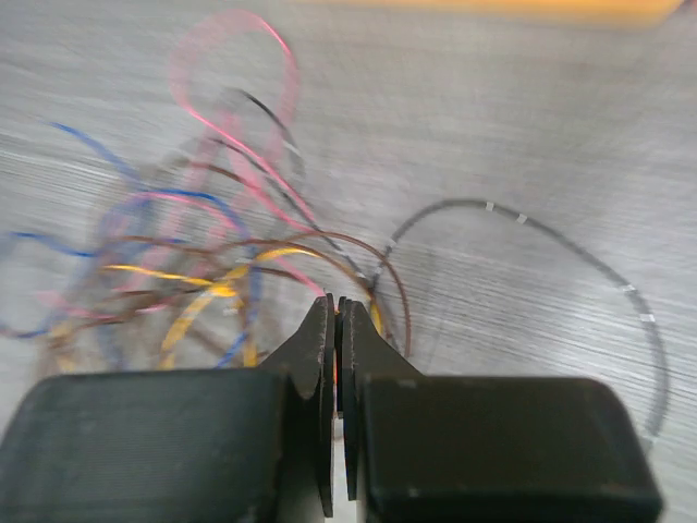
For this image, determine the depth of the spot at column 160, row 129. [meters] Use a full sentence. Along the camera's viewing axis, the spot at column 160, row 129 is 0.22 meters out.
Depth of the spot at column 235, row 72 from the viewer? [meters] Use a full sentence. Relative to the camera, the spot at column 235, row 72 sits at a depth of 0.21 meters.
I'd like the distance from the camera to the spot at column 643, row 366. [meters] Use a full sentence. In camera coordinates, the spot at column 643, row 366 has a depth of 0.17 meters.
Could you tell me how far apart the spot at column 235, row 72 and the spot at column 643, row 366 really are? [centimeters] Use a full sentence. Taking depth into account, the spot at column 235, row 72 and the spot at column 643, row 366 are 22 centimeters apart.
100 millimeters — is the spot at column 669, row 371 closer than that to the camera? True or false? false
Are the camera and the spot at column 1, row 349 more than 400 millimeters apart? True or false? false
